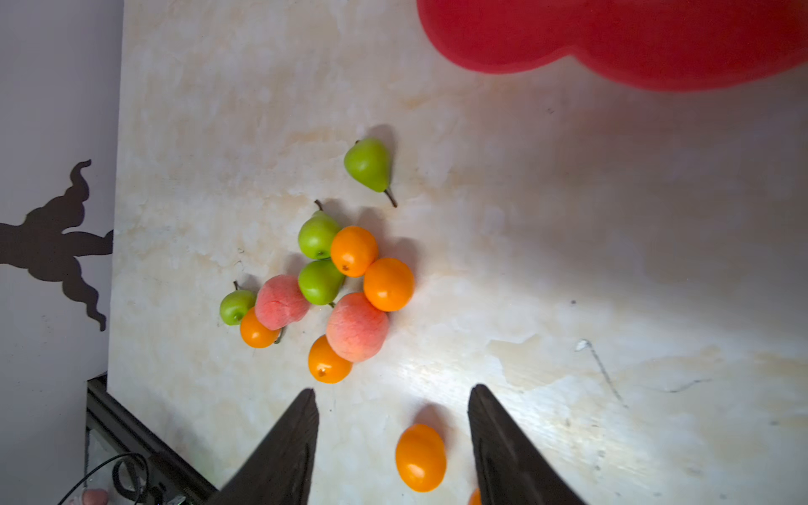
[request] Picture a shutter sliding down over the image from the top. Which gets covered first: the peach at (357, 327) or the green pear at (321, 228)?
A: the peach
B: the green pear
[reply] B: the green pear
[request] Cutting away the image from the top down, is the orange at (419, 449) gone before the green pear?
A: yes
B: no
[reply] B: no
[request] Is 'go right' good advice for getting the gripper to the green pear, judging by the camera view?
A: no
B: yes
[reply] A: no
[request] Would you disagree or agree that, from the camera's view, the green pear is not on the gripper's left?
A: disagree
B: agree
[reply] A: disagree
